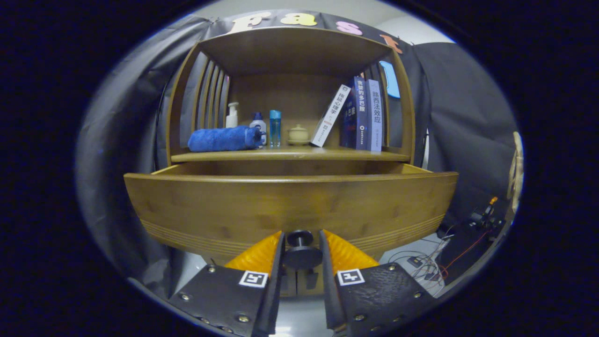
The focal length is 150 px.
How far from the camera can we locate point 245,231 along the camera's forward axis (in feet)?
0.494

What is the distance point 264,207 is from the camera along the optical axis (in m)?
0.144

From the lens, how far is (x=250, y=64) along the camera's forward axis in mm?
401

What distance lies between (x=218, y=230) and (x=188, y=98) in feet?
2.525

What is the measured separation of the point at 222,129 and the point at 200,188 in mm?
241

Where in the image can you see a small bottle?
[258,125]

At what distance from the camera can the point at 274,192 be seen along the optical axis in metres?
0.140

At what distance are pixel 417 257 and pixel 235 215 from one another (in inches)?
48.01

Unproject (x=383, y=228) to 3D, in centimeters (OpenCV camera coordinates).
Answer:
(10.5, 7.9, 16.6)

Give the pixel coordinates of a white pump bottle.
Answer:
(232, 115)

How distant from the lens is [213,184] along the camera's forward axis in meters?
0.135

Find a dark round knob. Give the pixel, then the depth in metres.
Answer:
(301, 255), 0.118 metres

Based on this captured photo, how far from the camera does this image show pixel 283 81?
1.751 ft

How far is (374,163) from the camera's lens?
38.8 cm

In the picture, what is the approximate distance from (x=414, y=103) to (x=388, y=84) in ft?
0.726

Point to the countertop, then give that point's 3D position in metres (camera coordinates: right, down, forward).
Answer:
[290, 154], at (-0.020, -0.041, 0.268)

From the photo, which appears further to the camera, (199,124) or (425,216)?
(199,124)

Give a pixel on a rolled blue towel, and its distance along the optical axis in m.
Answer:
(225, 139), 0.303 m

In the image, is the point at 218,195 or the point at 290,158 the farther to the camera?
the point at 290,158

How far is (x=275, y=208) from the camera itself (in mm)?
145

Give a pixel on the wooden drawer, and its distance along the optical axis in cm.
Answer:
(290, 206), 14.5 cm

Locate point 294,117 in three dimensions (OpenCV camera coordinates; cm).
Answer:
(-3.4, -26.9, 58.3)

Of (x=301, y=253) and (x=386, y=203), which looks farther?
(x=386, y=203)
